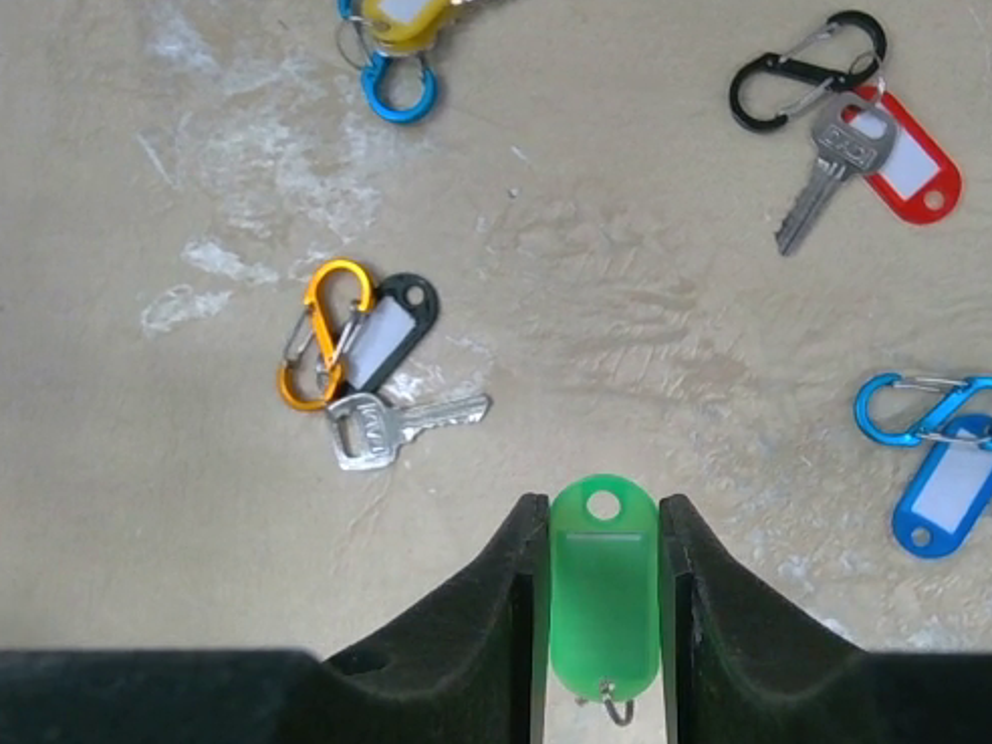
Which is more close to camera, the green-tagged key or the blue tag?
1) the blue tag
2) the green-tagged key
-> 2
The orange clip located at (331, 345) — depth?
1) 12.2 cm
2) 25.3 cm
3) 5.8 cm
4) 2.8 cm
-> 2
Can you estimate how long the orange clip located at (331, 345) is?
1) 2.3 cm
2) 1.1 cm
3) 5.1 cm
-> 3
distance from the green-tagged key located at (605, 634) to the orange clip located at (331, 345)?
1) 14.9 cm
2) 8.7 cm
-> 1
